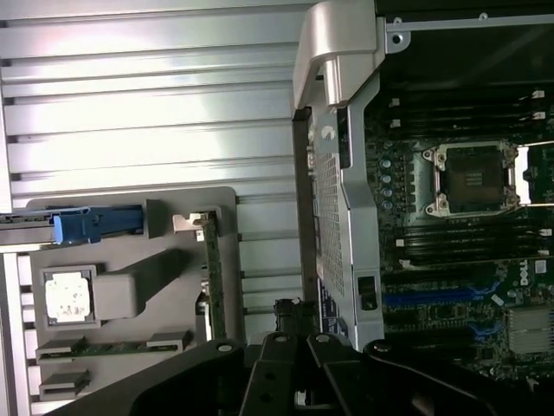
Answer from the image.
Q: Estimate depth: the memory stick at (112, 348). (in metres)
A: ~0.342 m
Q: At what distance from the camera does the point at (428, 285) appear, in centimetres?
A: ~34.7 cm
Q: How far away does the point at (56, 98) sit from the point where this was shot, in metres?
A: ~0.356 m
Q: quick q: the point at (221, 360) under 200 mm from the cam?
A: Yes
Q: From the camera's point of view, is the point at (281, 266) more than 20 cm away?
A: Yes
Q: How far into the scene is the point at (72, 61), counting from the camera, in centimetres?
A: ~35.4 cm
